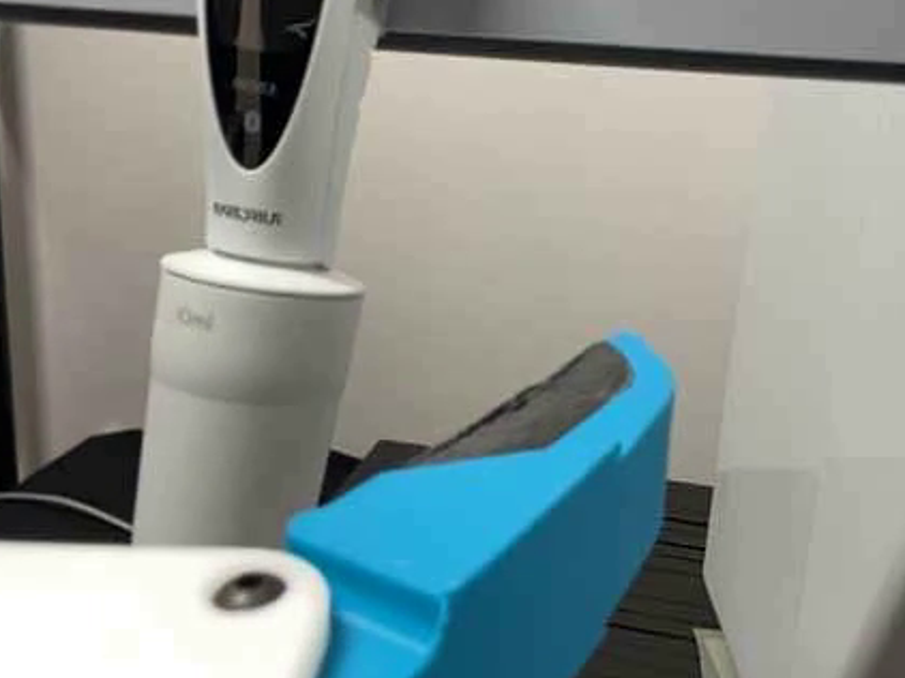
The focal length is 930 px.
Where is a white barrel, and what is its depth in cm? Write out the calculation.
Location: (254, 342)
Opposite edges: (148, 394), (335, 416)
Size in pixels = sqrt((335 - 148)^2 + (416 - 394)^2) = 188 px
Actual size ≈ 3.4 cm
Depth = focal length * actual size / size in pixels = 930 * 3.4 / 188 = 16.8 cm
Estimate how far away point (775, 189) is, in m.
0.469
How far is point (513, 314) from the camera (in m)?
0.971
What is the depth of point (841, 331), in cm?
35.0
